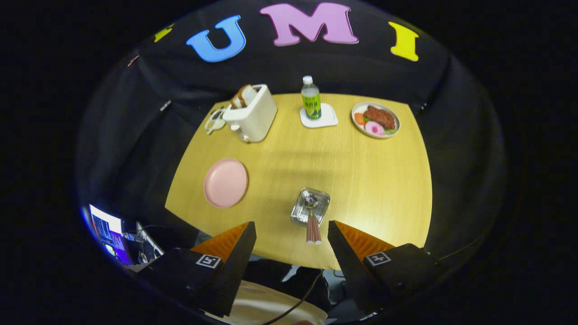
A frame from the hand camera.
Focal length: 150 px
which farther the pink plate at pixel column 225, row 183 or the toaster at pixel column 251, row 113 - the pink plate
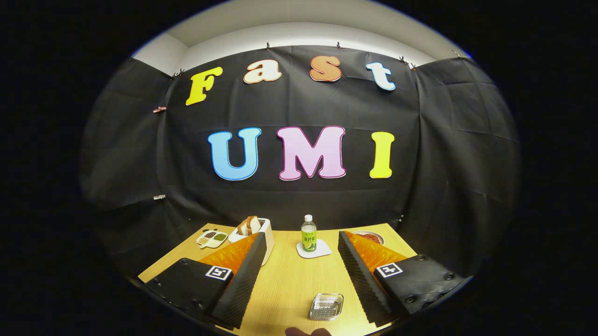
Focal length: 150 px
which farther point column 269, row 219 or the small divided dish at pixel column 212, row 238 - point column 269, row 219
